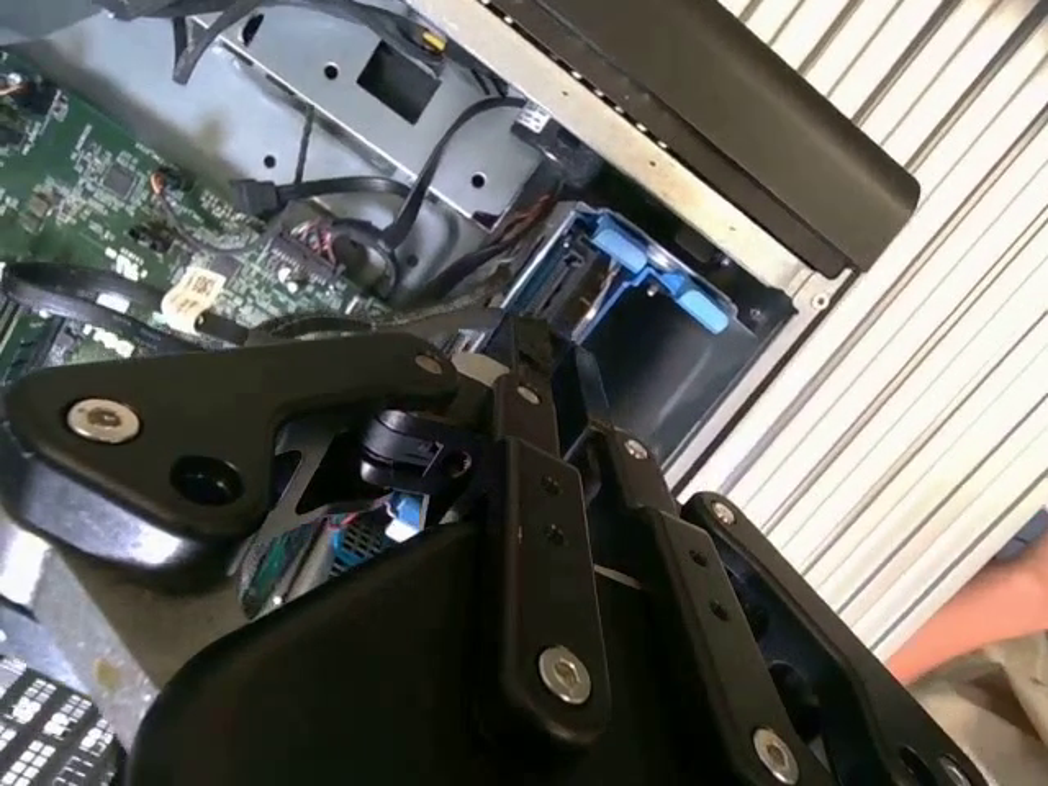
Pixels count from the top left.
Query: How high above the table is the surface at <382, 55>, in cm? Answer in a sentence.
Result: Its height is 8.9 cm.
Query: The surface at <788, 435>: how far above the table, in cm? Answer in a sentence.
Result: Its height is 0.0 cm.
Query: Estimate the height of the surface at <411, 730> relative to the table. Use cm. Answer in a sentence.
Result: Its height is 29.0 cm.
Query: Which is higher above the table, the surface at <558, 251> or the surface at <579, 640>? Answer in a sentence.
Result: It's the surface at <579, 640>.
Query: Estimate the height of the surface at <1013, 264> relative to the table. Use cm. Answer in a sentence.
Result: It's 0.0 cm up.
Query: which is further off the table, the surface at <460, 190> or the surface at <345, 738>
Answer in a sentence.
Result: The surface at <345, 738> is higher.
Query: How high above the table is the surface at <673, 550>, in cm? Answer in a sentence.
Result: It's 26.0 cm up.
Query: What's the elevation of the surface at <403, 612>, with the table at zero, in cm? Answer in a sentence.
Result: Its height is 27.7 cm.
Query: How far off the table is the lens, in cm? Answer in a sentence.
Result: It's 33.8 cm up.
